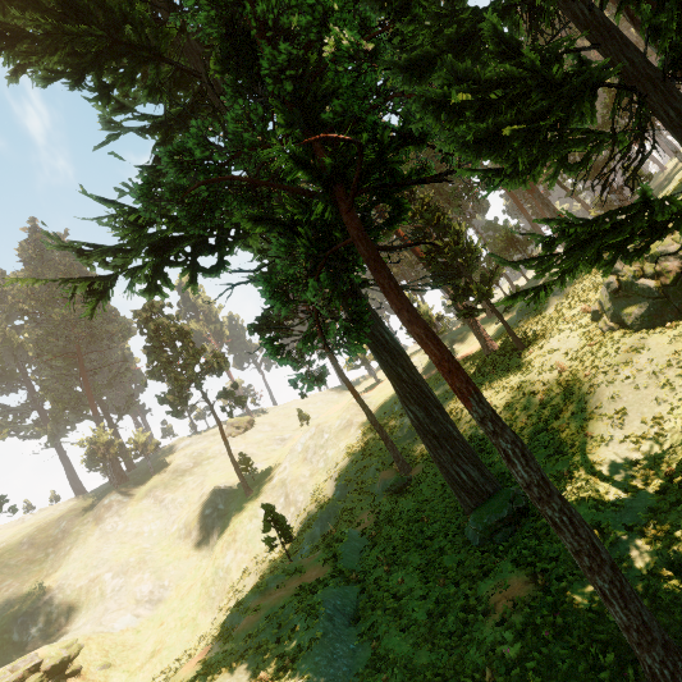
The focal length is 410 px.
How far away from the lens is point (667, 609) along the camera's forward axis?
10277 millimetres

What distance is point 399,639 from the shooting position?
1491cm

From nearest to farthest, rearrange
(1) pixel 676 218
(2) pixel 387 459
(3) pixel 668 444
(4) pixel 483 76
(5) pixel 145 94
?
1. (4) pixel 483 76
2. (1) pixel 676 218
3. (3) pixel 668 444
4. (5) pixel 145 94
5. (2) pixel 387 459

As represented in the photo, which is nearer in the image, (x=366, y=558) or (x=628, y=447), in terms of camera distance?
(x=628, y=447)

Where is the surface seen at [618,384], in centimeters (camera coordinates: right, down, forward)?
(1278, 199, 1845)

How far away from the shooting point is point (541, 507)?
954 cm

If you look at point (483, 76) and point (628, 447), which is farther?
point (628, 447)

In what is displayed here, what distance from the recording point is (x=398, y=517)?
22.5 metres

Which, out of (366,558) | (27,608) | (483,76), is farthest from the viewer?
(27,608)

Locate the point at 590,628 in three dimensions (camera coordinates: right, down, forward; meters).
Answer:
(6.70, 7.71, 10.88)

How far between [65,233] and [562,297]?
81654 millimetres

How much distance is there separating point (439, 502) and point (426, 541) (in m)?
3.05

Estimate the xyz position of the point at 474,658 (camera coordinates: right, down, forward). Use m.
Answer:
(4.02, 9.53, 12.33)

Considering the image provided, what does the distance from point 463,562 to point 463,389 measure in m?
9.84

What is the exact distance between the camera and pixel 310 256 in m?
14.2

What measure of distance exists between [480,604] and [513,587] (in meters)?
1.29

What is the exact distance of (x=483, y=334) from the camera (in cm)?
3364

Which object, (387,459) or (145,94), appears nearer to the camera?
(145,94)

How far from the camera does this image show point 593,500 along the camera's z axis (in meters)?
14.6

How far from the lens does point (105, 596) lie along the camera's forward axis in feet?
132

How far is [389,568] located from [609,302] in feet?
57.7

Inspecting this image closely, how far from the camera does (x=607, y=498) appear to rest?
46.6ft

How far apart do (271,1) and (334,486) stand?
100.0 feet
